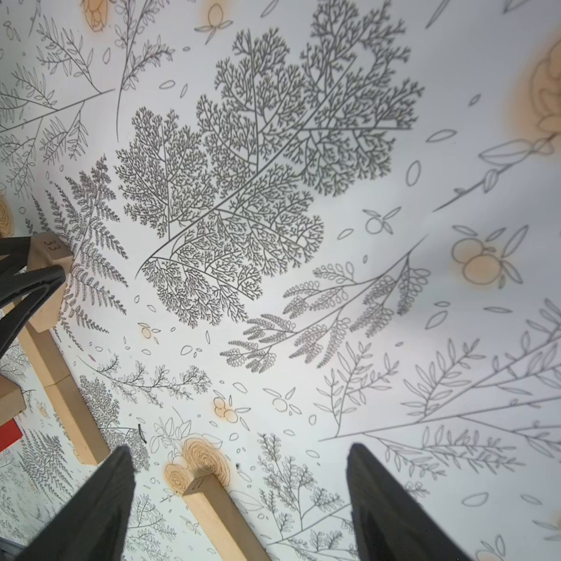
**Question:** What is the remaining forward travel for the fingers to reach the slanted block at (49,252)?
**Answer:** About 0.134 m.

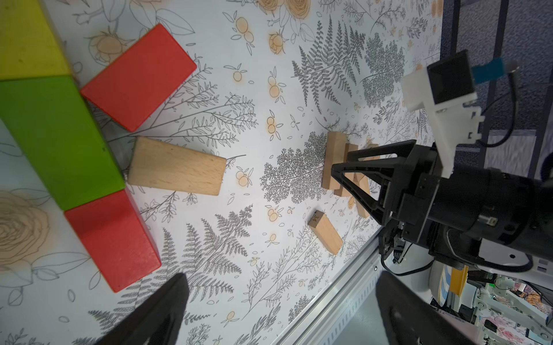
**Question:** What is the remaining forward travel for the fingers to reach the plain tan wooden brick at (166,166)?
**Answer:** About 0.055 m.

